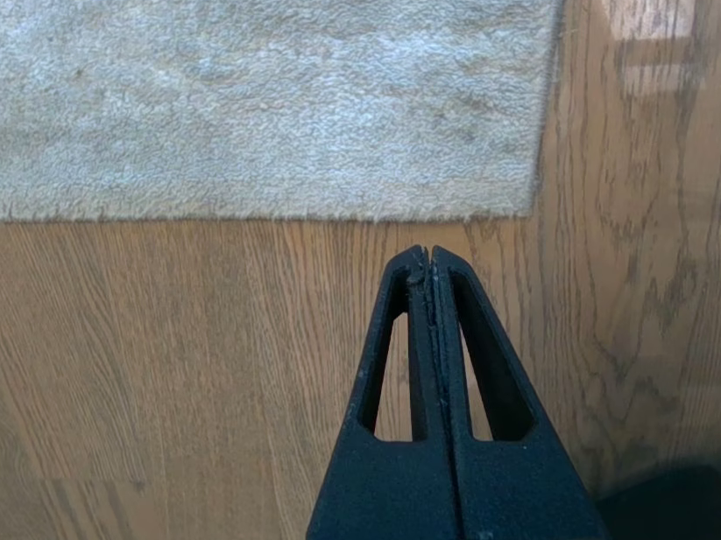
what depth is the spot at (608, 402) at about 0.508m
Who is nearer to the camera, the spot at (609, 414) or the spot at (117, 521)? the spot at (609, 414)
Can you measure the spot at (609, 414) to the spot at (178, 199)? about 0.426m
